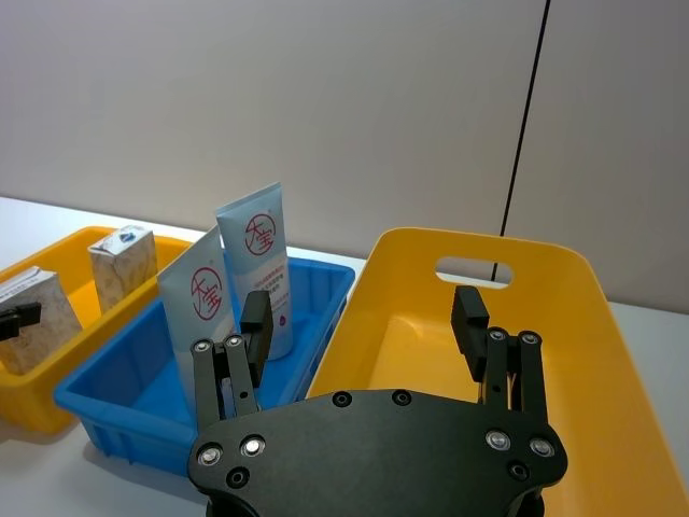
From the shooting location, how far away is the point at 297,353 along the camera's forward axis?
1.480ft

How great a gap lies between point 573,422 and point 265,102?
0.487m

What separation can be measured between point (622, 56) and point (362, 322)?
35.6cm

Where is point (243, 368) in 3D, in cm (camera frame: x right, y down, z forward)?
(-3.5, 3.9, 14.4)

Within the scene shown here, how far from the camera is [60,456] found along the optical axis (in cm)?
34.3

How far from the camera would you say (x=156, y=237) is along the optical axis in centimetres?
51.7

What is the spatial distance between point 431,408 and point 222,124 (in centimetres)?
55.3

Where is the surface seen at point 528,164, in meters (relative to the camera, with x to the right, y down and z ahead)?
(0.206, -0.104, 0.479)

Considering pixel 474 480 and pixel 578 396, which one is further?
pixel 578 396

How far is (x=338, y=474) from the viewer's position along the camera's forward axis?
101 millimetres

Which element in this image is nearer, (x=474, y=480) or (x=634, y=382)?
(x=474, y=480)

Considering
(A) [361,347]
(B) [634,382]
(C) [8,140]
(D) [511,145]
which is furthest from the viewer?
(C) [8,140]

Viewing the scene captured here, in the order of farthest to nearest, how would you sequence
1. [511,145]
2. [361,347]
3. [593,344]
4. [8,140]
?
[8,140] → [511,145] → [361,347] → [593,344]

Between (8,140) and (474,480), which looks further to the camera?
(8,140)

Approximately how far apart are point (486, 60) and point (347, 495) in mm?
456

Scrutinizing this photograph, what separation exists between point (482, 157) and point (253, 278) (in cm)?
30.0

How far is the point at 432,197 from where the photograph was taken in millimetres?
541

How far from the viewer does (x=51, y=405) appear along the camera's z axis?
34.1cm

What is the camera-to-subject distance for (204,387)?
141 millimetres

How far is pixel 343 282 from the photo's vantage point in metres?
0.450

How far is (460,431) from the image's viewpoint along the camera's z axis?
11.0cm

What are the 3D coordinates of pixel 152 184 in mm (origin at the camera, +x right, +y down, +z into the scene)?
(-313, -115, 678)

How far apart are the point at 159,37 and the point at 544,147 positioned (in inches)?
19.45
